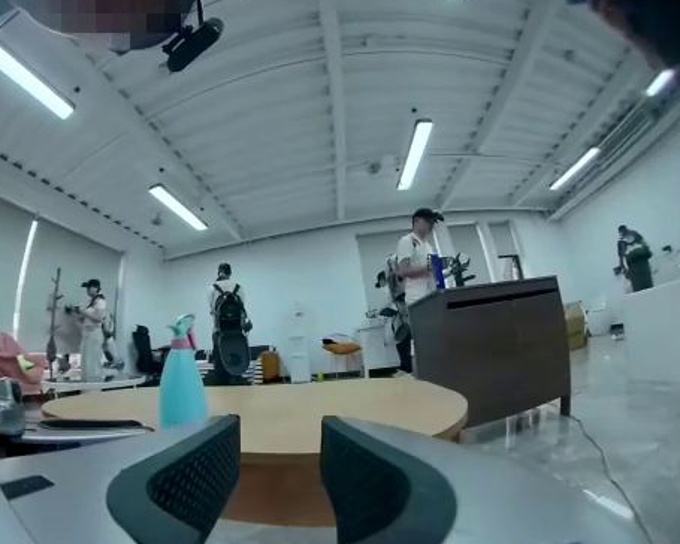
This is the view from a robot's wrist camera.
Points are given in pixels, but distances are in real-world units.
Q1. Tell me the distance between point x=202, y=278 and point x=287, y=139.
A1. 2.92 m.

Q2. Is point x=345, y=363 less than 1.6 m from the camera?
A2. No.

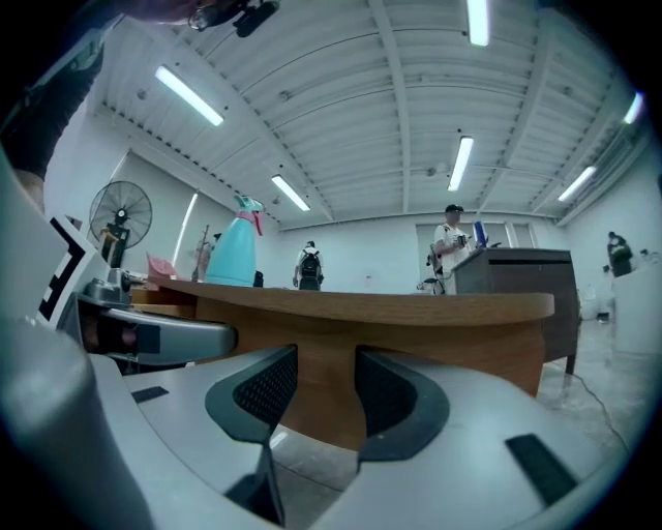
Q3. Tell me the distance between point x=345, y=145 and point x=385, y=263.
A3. 2.44 m.

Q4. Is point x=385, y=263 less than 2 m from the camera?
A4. No.

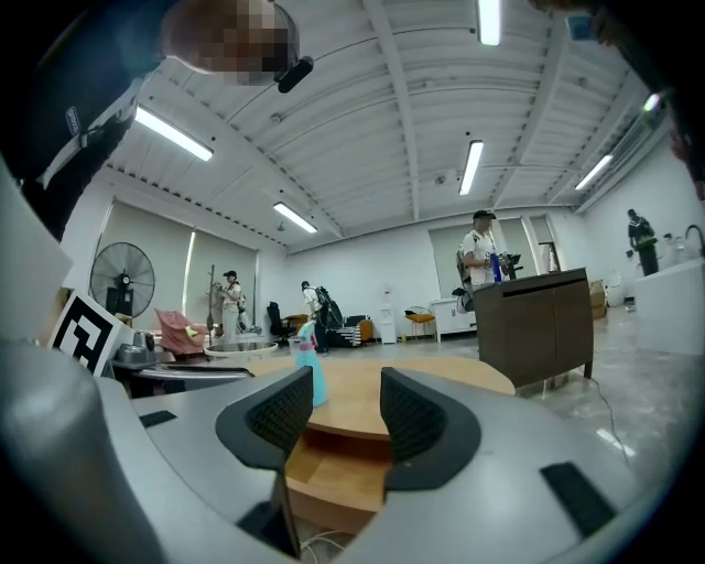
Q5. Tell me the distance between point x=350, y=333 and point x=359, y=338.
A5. 0.20 m.

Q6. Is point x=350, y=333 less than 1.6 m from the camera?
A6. No.

